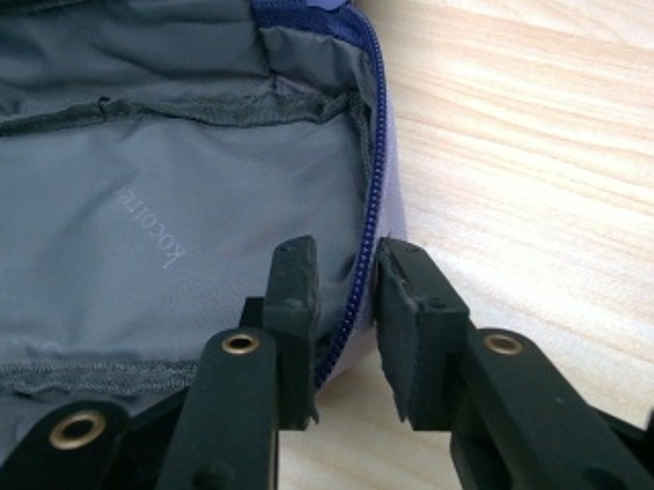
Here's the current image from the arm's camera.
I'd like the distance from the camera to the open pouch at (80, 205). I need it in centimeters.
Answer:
14.5 cm
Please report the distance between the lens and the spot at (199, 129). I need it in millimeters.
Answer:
158 mm
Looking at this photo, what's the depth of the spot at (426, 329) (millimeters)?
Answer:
72 mm
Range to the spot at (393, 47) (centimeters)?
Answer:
17.3 cm
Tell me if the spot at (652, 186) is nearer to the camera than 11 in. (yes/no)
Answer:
yes
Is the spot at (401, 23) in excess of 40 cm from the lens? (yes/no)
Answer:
no
